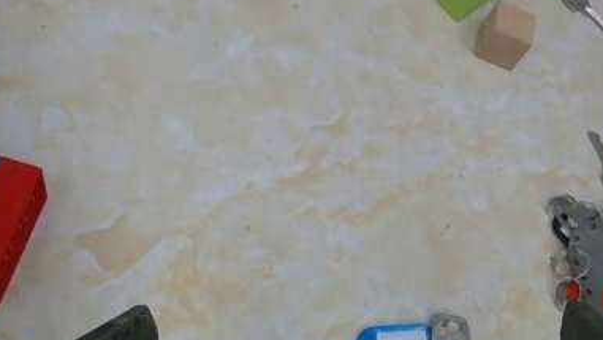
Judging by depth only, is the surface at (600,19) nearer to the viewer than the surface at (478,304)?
no
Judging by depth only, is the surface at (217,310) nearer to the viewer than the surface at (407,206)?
yes
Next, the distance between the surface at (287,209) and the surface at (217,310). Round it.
~7 centimeters
